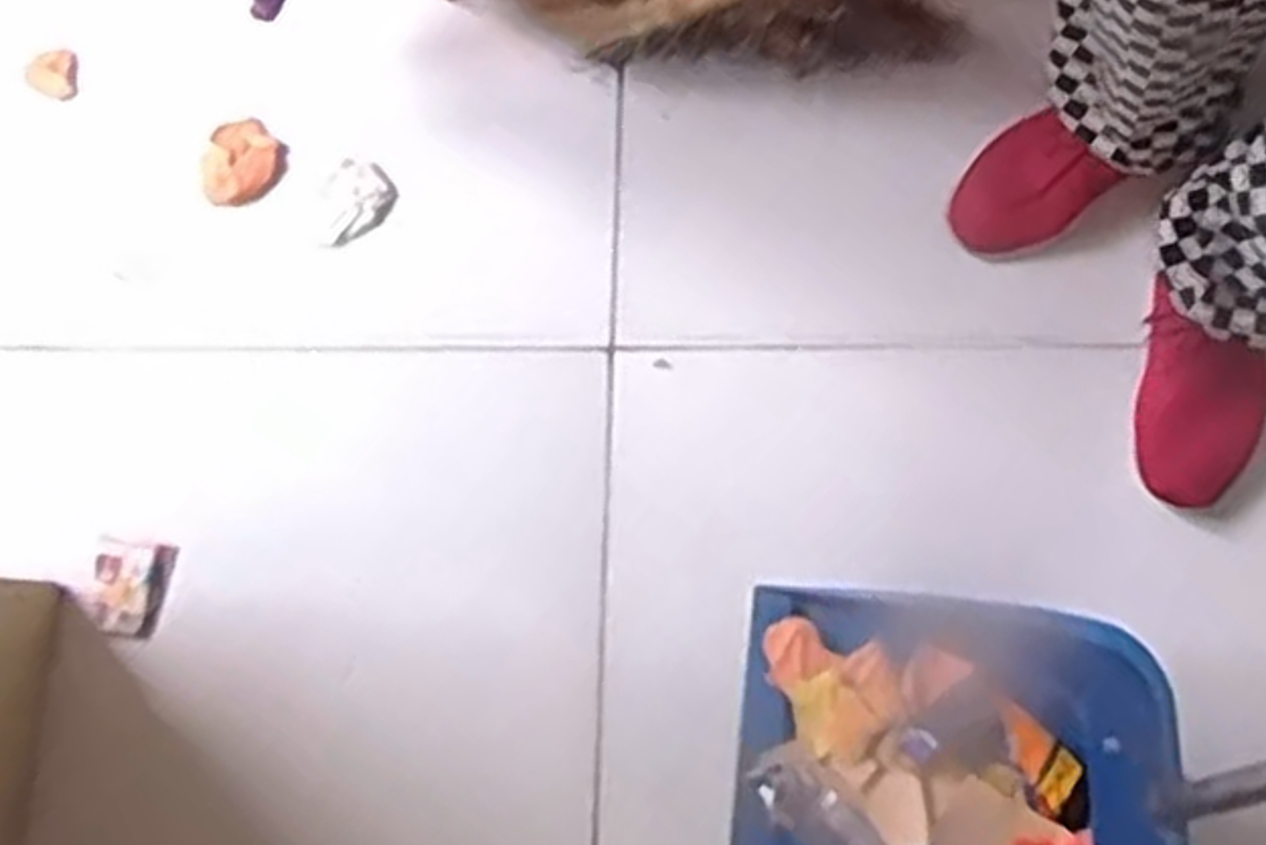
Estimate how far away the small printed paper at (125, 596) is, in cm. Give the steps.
Opposite edges: (143, 541), (114, 638)
Actual size ≈ 7.8 cm
Size in the image = √((143 − 114)² + (638 − 541)²) = 101 px
Focal length ≈ 1340 px
Depth = focal length × actual size ÷ size in the image = 1340 × 7.8 ÷ 101 = 103.5 cm
